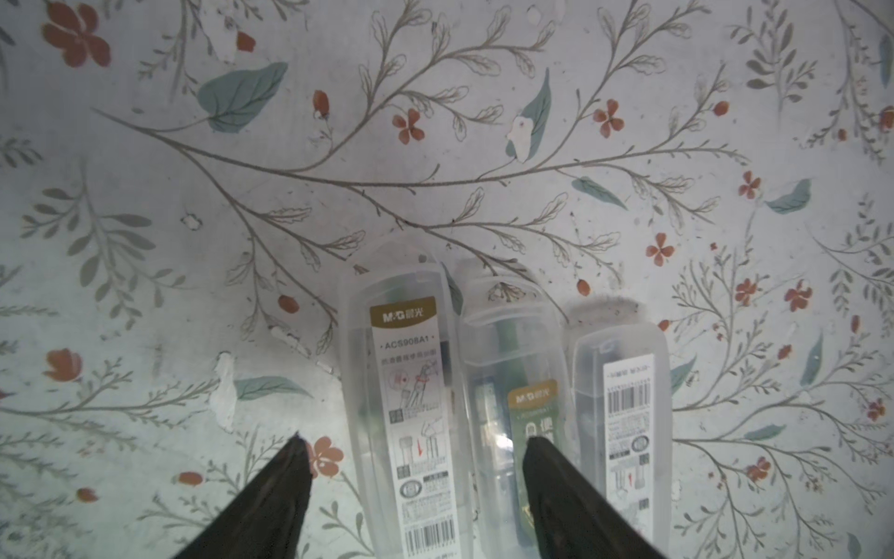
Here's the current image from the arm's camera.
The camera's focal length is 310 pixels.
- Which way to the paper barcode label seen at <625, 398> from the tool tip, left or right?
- right
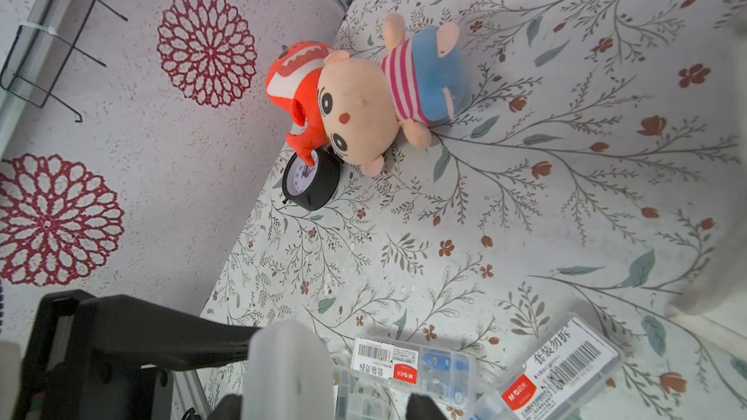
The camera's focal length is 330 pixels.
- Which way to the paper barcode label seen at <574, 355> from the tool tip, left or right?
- right
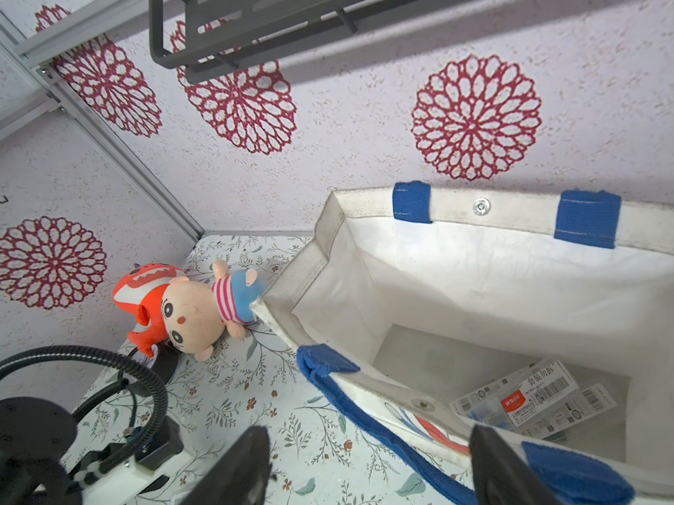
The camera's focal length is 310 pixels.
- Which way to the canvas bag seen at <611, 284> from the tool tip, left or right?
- right
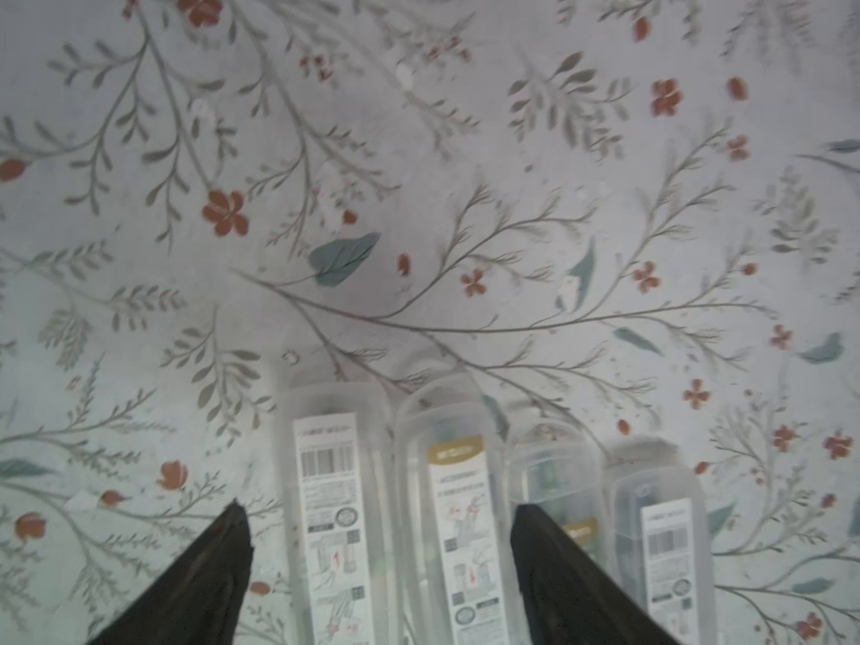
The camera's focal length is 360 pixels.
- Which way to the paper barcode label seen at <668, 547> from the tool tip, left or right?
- right
